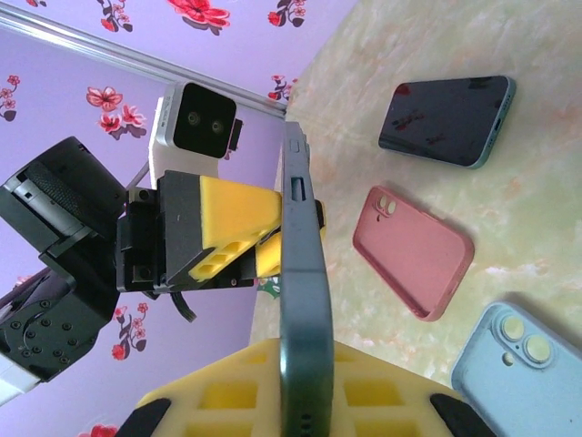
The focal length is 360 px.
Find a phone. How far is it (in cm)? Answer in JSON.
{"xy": [441, 120], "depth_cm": 30.8}
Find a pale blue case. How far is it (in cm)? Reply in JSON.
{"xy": [526, 398], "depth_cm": 19.9}
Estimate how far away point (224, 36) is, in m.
0.69
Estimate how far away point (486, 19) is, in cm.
29.6
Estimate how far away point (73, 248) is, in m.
0.26
